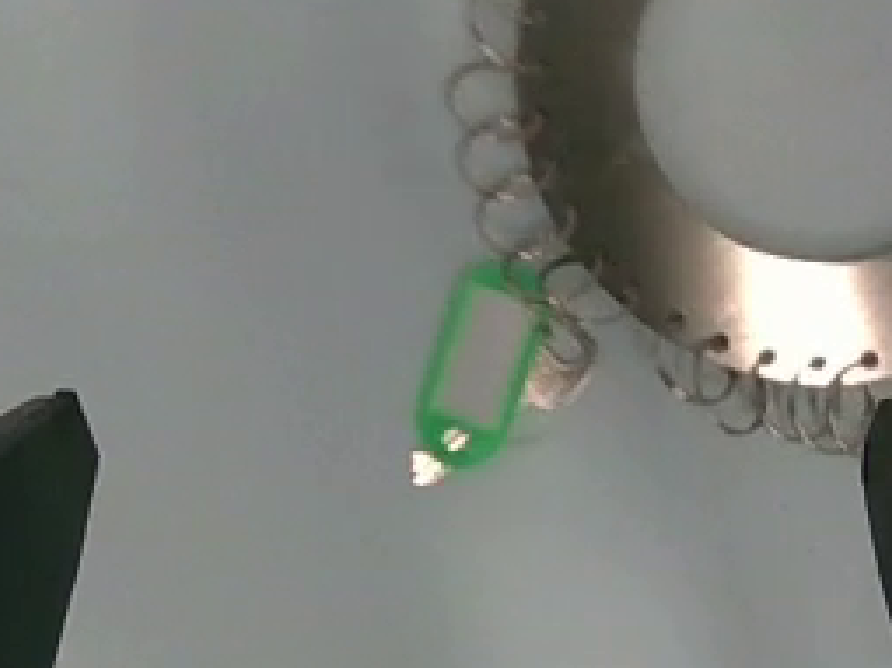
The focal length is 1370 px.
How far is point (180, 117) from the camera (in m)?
0.323
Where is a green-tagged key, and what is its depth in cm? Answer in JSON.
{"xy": [491, 323], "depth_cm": 31.7}
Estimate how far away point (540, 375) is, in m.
0.316
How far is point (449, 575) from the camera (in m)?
0.319
